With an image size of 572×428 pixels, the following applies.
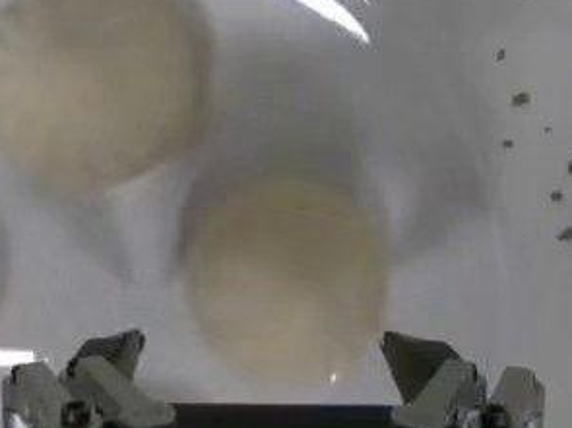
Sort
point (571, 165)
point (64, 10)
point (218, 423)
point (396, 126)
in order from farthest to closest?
point (571, 165), point (396, 126), point (64, 10), point (218, 423)

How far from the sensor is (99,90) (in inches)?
9.64

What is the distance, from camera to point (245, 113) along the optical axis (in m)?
0.26

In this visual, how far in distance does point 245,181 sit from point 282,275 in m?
0.04

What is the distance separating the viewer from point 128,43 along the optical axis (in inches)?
9.68

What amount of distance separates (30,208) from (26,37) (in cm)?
6.6

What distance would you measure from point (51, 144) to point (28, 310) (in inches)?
2.60

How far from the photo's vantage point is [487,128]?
29.2 cm

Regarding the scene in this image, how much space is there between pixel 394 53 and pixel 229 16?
0.07 metres

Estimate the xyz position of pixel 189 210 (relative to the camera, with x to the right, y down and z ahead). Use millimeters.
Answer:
(-40, -2, 258)

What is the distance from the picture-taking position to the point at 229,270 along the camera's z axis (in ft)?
0.84

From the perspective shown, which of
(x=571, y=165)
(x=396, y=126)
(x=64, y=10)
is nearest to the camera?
(x=64, y=10)

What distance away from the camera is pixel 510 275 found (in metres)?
0.30

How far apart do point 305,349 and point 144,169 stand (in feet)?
0.32

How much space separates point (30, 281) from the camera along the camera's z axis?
9.68 inches

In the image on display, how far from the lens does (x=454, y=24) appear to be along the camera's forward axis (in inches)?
11.39

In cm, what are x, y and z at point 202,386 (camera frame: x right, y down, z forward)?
(-3.4, 7.0, 26.1)

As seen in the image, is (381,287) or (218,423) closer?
(218,423)

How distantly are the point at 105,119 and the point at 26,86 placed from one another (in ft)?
0.11

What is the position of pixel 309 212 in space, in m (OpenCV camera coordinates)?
(0.009, -0.001, 0.260)

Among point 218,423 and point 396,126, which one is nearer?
point 218,423

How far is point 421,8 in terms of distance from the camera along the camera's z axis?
285mm

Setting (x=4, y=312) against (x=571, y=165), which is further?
(x=571, y=165)
